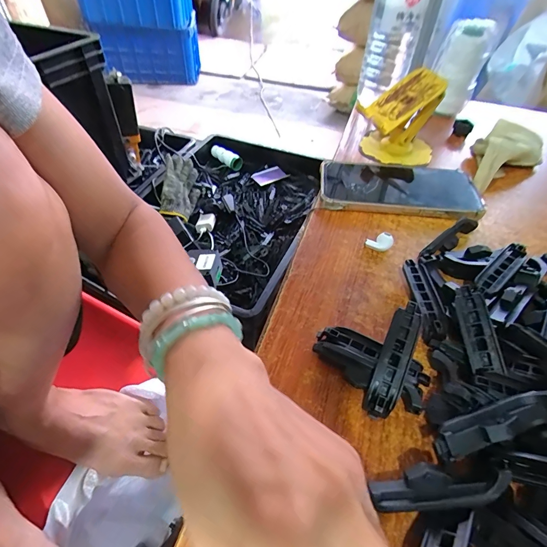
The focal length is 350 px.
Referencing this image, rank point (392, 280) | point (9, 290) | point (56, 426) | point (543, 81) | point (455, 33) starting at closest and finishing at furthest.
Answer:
point (9, 290) → point (392, 280) → point (56, 426) → point (455, 33) → point (543, 81)

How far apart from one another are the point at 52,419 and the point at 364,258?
1.158 feet

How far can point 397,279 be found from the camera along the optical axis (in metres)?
0.301

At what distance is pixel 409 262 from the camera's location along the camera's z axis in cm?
29.4

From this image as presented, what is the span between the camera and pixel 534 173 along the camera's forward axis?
444mm

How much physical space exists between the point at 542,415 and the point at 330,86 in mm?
2141

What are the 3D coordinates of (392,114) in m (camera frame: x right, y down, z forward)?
(0.142, -0.190, 0.411)

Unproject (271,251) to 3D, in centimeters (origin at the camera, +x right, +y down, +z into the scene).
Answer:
(-0.5, -5.1, 79.4)

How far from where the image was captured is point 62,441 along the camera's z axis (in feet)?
1.167

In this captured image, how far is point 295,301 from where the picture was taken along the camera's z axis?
11.11 inches

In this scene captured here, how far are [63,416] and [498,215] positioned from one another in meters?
0.509

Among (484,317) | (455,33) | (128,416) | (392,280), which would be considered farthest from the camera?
(455,33)

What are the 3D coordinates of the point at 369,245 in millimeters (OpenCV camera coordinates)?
(90, -27, 323)

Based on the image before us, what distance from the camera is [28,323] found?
0.198 metres

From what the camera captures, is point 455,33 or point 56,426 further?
point 455,33

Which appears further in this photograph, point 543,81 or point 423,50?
point 423,50

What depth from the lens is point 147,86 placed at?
215.6 cm

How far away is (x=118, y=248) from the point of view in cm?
25.7

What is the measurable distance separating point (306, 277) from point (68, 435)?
0.295 m

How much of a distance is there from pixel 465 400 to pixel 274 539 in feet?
0.476

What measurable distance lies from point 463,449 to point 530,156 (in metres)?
0.389

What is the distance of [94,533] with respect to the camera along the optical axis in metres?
0.394

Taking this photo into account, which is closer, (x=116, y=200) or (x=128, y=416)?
(x=116, y=200)
